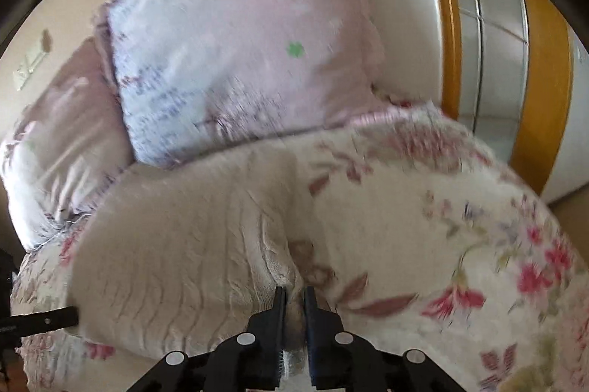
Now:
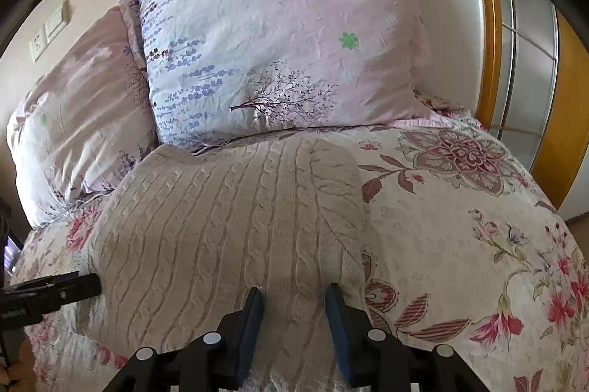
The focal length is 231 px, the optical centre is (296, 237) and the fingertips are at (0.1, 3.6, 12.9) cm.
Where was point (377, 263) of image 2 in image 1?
[319, 249]
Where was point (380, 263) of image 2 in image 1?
[321, 249]
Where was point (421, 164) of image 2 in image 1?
[372, 155]
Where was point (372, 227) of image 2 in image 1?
[316, 217]
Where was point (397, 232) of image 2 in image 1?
[341, 220]
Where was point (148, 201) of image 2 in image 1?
[125, 218]
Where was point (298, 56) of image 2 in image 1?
[249, 70]
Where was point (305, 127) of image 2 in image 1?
[264, 135]
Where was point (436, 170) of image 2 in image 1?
[387, 160]
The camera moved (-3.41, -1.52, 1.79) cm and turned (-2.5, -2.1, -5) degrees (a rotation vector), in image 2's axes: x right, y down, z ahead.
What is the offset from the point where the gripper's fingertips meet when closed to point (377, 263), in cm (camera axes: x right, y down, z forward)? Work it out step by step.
In image 1: (319, 249)
Lens distortion: too large to triangulate
Depth ≈ 15.5 cm
Right of the camera ≈ 5.7 cm
Down from the camera ≈ 1.8 cm
Offset = (right, down, depth) - fingertips = (5.7, 1.8, 15.5) - (0.1, 3.6, 12.9) = (5.6, -1.8, 2.6) cm
Would the fingertips close on that exact spot? no
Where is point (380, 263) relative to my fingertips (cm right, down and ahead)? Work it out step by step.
In image 1: (321, 249)
Lens distortion: too large to triangulate
Depth ≈ 15.4 cm
Right of the camera ≈ 5.9 cm
Down from the camera ≈ 1.9 cm
Offset = (right, down, depth) - fingertips = (5.9, 1.9, 15.4) - (0.1, 3.6, 12.9) = (5.8, -1.7, 2.5) cm
Would the fingertips close on that exact spot? no
